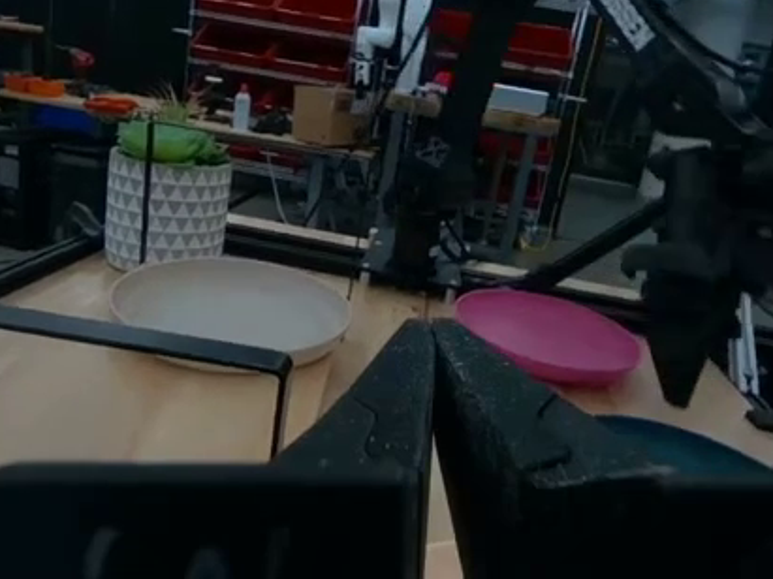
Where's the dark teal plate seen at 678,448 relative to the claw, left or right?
right
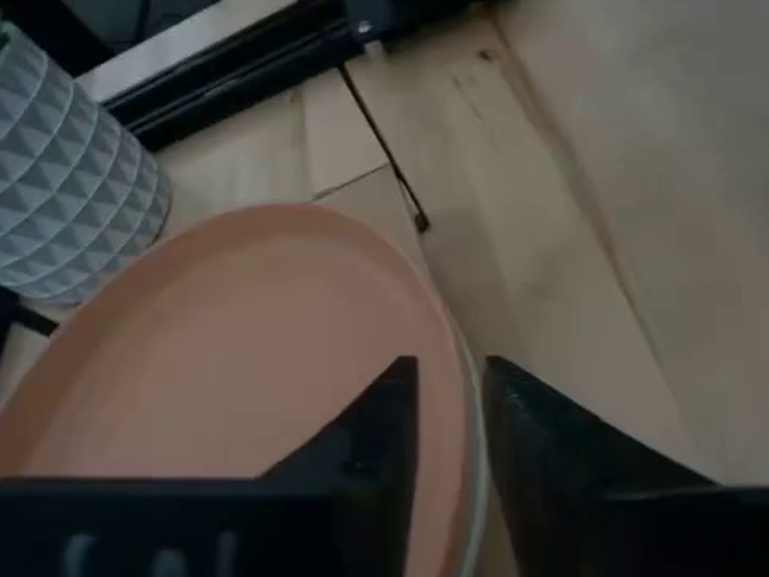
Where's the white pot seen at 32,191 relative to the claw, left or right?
left
